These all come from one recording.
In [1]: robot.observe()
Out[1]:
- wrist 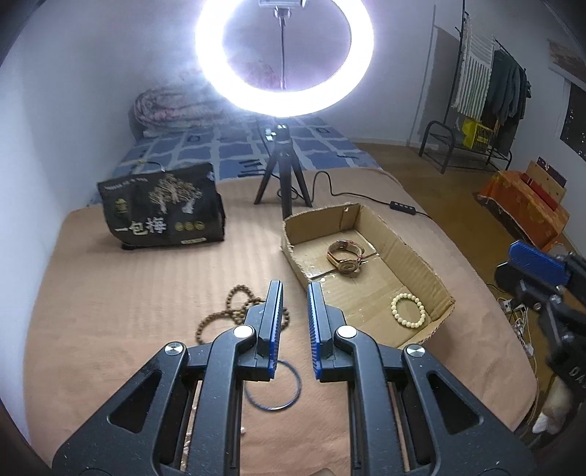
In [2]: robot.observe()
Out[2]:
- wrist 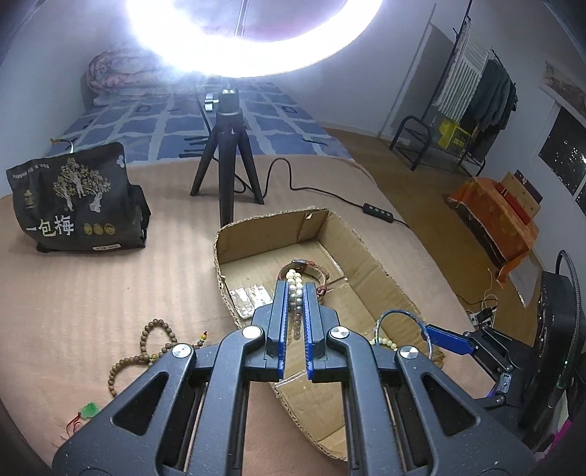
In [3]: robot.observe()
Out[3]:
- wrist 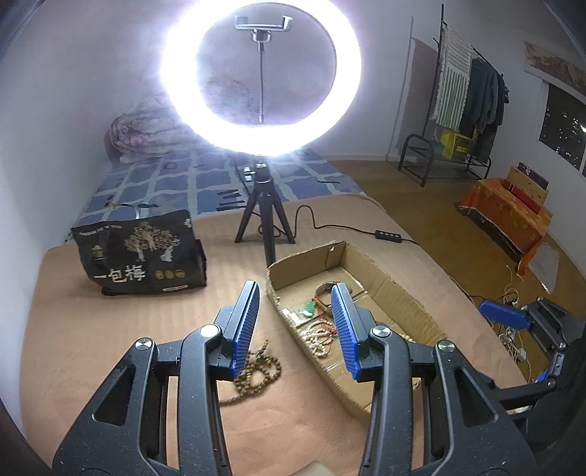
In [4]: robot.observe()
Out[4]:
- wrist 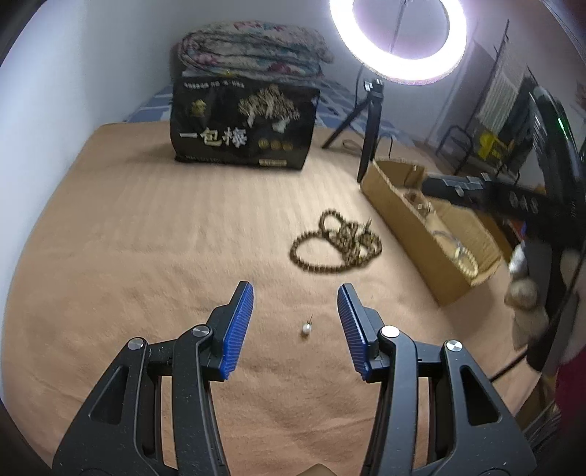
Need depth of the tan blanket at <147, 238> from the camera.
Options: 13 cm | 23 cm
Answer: 23 cm
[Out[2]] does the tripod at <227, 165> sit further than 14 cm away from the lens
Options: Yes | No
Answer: Yes
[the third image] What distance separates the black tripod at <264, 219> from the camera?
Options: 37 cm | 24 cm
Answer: 37 cm
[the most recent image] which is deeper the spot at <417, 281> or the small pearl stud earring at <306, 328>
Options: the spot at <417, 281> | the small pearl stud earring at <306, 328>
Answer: the spot at <417, 281>
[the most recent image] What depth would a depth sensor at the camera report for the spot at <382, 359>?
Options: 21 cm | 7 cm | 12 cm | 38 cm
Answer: 7 cm
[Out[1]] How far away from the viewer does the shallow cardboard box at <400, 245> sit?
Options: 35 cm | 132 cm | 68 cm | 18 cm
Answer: 35 cm
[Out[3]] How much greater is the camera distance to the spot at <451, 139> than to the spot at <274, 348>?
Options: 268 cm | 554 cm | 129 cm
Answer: 129 cm
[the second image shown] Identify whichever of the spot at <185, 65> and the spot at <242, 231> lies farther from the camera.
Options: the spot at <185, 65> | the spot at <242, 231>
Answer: the spot at <242, 231>
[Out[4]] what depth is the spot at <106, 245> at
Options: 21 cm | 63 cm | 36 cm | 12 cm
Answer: 21 cm
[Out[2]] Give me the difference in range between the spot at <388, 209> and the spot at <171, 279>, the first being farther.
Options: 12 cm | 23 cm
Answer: 23 cm
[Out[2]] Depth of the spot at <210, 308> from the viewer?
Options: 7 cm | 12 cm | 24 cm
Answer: 24 cm
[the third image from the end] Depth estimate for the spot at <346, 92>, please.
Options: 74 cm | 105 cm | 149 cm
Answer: 149 cm
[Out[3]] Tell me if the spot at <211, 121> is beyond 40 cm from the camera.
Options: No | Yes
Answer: No
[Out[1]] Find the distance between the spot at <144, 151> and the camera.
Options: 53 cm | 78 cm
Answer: 78 cm
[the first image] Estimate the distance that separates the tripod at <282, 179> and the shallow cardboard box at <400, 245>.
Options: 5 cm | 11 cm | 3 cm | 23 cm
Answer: 23 cm
